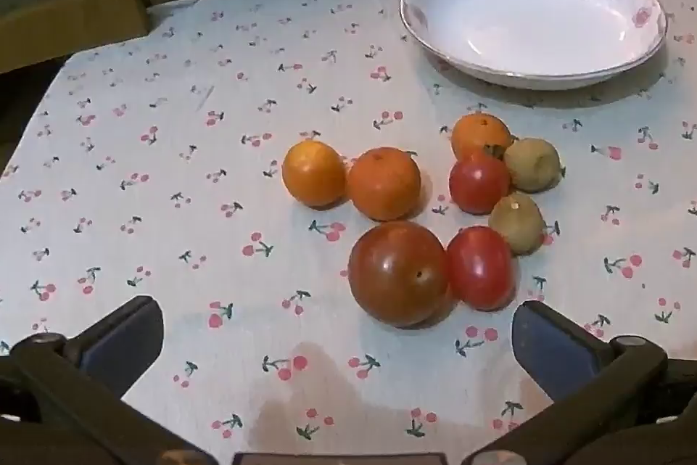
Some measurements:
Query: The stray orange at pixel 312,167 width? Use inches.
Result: 1.2 inches.
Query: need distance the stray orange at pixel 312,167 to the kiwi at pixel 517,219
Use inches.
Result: 3.9 inches.
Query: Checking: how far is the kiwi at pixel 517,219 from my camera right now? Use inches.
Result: 8.9 inches.
